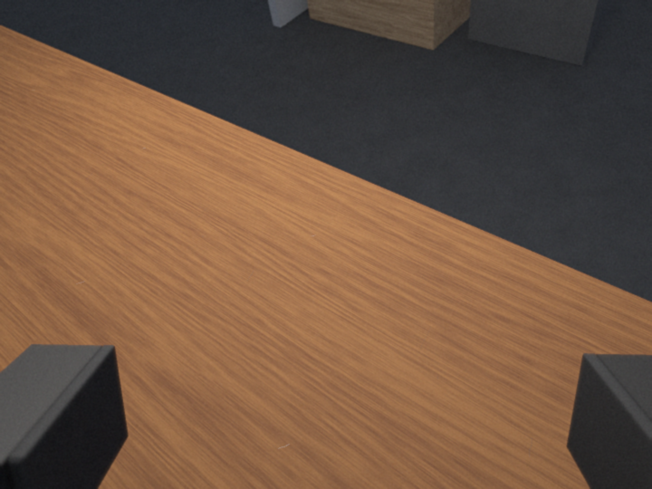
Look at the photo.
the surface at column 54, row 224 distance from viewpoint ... 13.8 inches.
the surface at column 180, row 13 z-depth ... 79.7 inches.
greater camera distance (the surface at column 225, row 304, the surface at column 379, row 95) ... The surface at column 379, row 95.
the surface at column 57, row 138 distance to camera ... 16.4 inches.
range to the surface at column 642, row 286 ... 38.8 inches.
